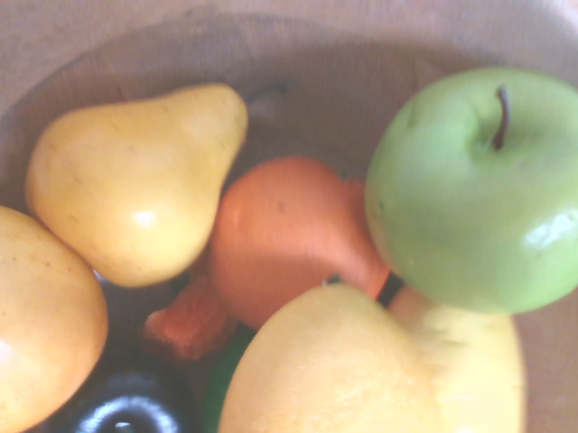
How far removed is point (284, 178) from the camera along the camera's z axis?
0.695ft

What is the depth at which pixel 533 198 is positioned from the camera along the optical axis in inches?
6.35

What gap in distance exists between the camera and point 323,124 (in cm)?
24.2

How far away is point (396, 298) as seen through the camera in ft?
0.656

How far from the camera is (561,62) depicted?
21.2 cm

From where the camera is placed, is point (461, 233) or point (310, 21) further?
point (310, 21)

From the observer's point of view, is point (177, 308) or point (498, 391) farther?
point (177, 308)

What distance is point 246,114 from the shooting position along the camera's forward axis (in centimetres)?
23.1

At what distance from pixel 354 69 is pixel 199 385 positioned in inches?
5.99

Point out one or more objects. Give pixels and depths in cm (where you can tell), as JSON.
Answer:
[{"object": "pear", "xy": [136, 179], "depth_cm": 19.0}, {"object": "orange fruit", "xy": [289, 234], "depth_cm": 20.3}, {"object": "lemon", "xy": [330, 364]}]

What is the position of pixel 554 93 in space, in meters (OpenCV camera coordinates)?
(0.086, -0.038, 0.179)

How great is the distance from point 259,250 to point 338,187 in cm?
4.0

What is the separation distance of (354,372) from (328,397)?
0.033 ft

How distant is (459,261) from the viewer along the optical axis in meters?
0.171

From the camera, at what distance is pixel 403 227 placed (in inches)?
7.15

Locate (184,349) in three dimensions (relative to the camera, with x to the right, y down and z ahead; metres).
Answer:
(-0.045, 0.059, 0.236)

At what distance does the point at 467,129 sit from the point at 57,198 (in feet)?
0.455
